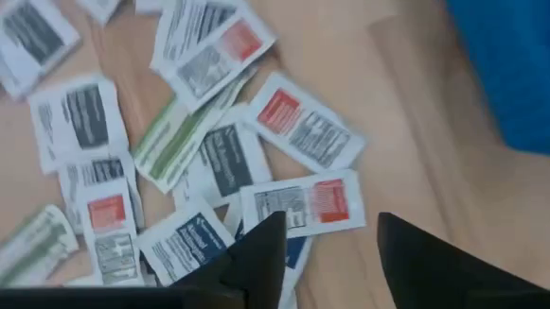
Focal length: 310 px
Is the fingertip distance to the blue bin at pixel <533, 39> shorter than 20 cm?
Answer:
Yes.
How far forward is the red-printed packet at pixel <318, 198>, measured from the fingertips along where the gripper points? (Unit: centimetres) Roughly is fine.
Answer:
5
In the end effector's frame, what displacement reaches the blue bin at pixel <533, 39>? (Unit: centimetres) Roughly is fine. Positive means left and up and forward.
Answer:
[-7, +6, +2]
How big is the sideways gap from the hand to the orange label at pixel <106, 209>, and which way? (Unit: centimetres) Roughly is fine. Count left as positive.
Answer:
+12
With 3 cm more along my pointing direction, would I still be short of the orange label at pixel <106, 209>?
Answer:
Yes.
